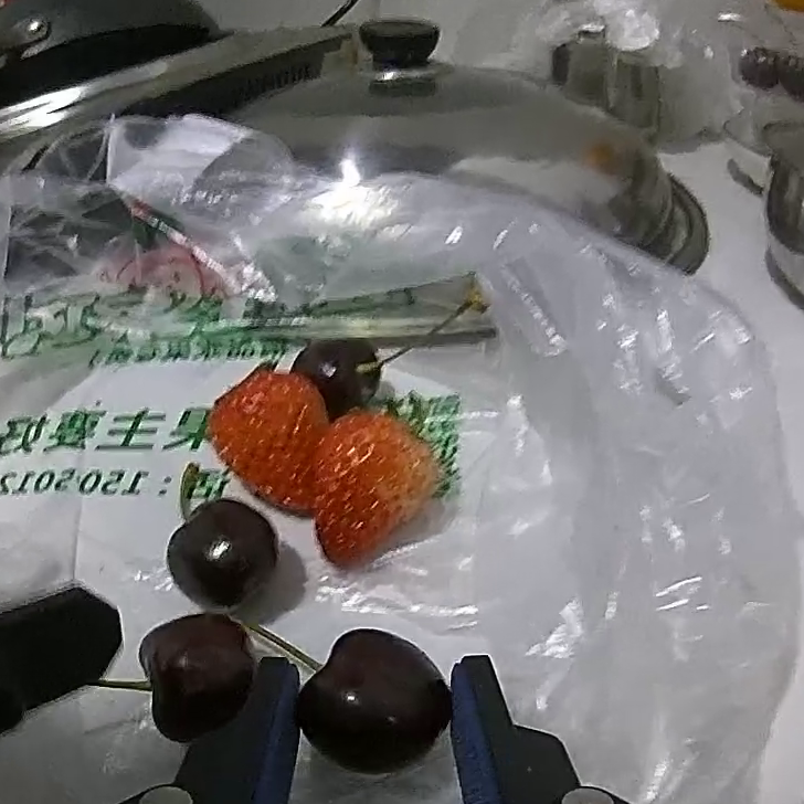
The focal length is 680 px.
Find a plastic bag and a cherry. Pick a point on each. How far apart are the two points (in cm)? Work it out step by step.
Plastic bag: pixel (605, 539), depth ≈ 12.8 cm
Cherry: pixel (372, 709), depth ≈ 11.3 cm
Gap in the image plane ≈ 5.4 cm
Depth gap = 12.8 - 11.3 = 1.5 cm
Distance = sqrt(gap in the image plane^2 + depth gap^2) = sqrt(5.4^2 + 1.5^2) = 5.6 cm
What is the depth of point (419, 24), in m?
0.292
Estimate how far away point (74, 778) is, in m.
0.135
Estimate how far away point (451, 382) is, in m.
0.223
